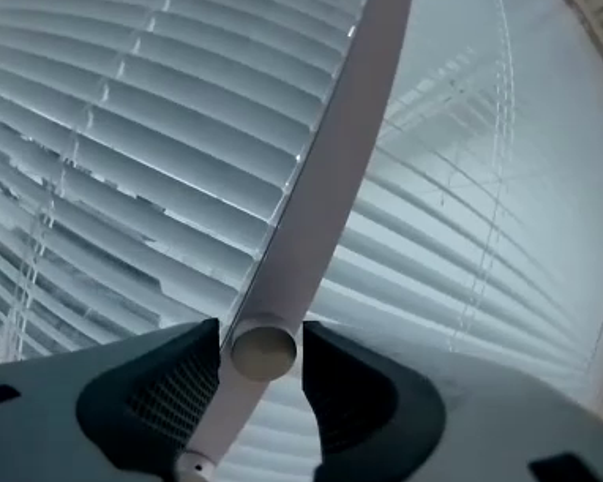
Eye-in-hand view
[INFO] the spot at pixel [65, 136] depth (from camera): 9.8 cm
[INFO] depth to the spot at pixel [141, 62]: 10.4 cm
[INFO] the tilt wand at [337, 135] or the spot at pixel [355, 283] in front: the tilt wand at [337, 135]
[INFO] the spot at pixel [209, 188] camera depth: 12.3 cm
